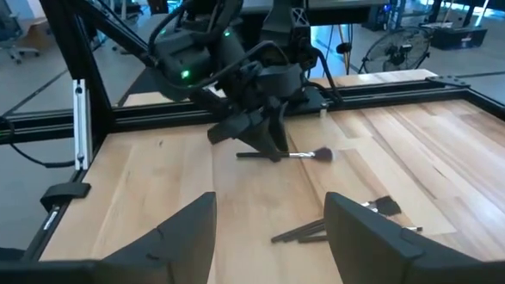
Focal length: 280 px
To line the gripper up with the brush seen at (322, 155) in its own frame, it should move 0.11 meters to the right and 0.10 meters down.
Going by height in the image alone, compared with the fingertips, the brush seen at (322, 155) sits higher.
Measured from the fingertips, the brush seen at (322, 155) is 0.34 meters away.
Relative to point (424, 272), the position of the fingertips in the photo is higher.
